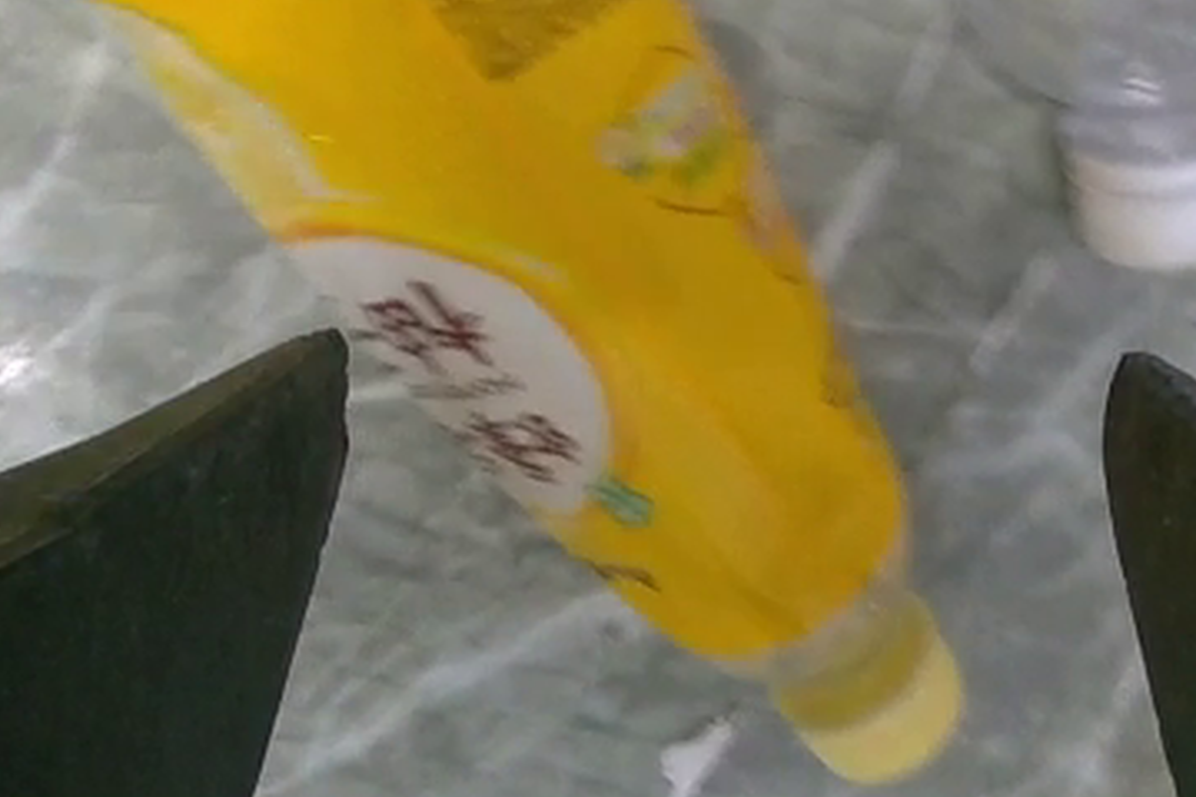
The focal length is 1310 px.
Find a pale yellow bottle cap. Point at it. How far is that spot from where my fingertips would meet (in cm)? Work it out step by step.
Where the fingertips would meet: at (724, 372), depth: about 14.9 cm
Pale yellow bottle cap: at (901, 738), depth: about 21.8 cm
Forward = object depth - fingertip depth = 21.8 - 14.9 = 6.9 cm
Right of the fingertips: about 2.7 cm
Down from the fingertips: about 7.0 cm
Total distance = sqrt(forward^2 + right^2 + down^2) = sqrt(6.9^2 + 2.7^2 + 7.0^2) = 10.2 cm
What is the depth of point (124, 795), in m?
0.099
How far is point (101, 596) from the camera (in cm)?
9.5
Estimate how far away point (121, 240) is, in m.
0.205
